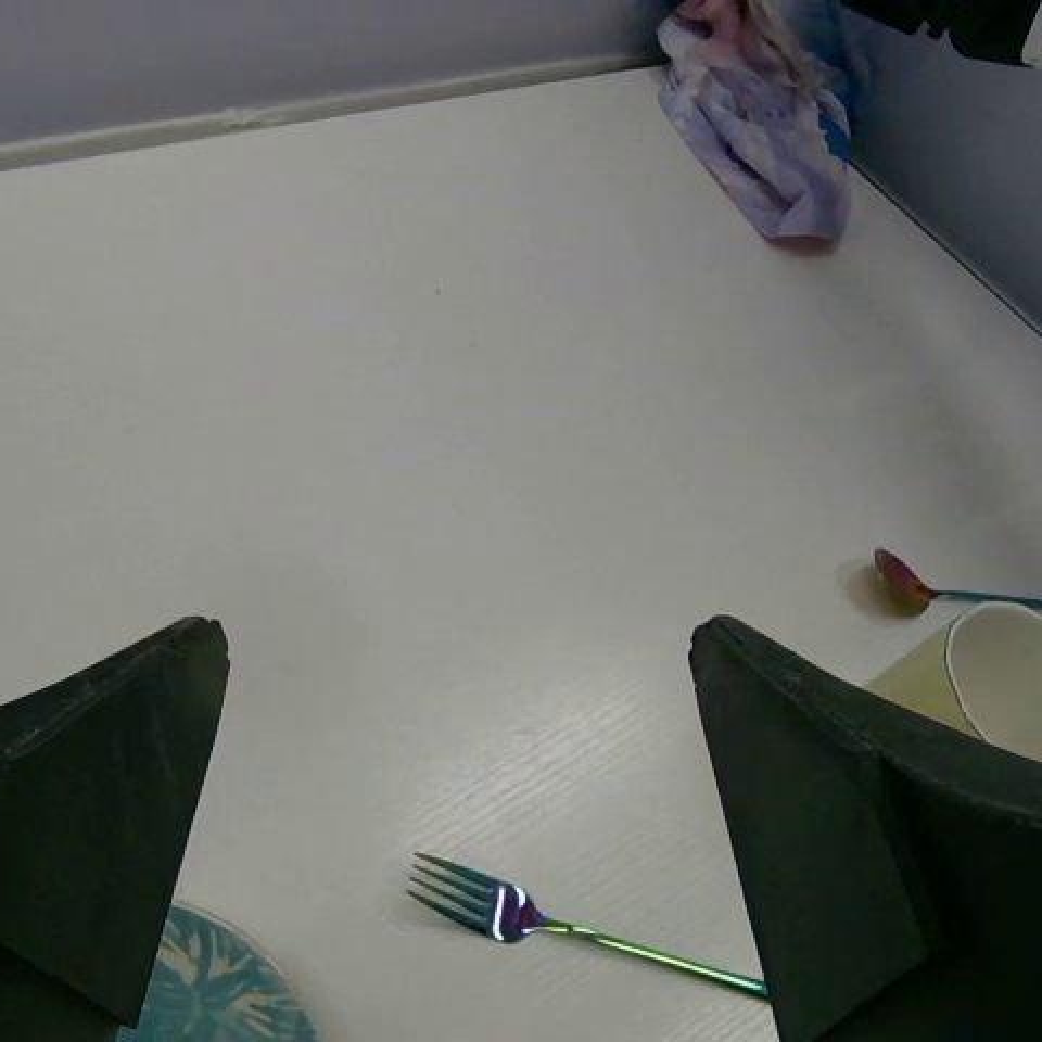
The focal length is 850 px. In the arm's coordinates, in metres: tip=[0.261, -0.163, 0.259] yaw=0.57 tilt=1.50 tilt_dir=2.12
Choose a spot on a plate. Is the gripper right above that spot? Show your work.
Plate: pixel (218, 988)
Going straight down, the gripper lands at: (361, 907)
Gap right in the image ≈ -0.051 m
Gap up in the image ≈ -0.033 m
Image right, in the arm's axes = (cos(yaw), sin(yaw)) = (cos(0.57), sin(0.57)) = (0.842, 0.540)
Image up, in the arm's axes = (-sin(yaw), cos(yaw)) = (-0.540, 0.842)
Move = gap right × image right + gap up × image up = -0.051 × (0.842, 0.540) + (-0.033) × (-0.540, 0.842) = (-0.025, -0.055) m
Target = tip + move = (0.261, -0.163) + (-0.025, -0.055) = (0.236, -0.218) m
Length of the move = √((-0.025)² + (-0.055)²) = 0.060 m
Lined up (within 0.02 m)? 0.060 ≥ 0.02, so no
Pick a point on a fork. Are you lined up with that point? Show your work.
Fork: pixel (465, 895)
Going straight down, the gripper lands at: (361, 907)
Gap right in the image ≈ 0.043 m
Gap up in the image ≈ 0.006 m
Image right, in the arm's axes = (cos(yaw), sin(yaw)) = (cos(0.57), sin(0.57)) = (0.842, 0.540)
Image up, in the arm's axes = (-sin(yaw), cos(yaw)) = (-0.540, 0.842)
Move = gap right × image right + gap up × image up = 0.043 × (0.842, 0.540) + 0.006 × (-0.540, 0.842) = (0.033, 0.028) m
Target = tip + move = (0.261, -0.163) + (0.033, 0.028) = (0.294, -0.135) m
Length of the move = √(0.033² + 0.028²) = 0.043 m
Lined up (within 0.02 m)? 0.043 ≥ 0.02, so no
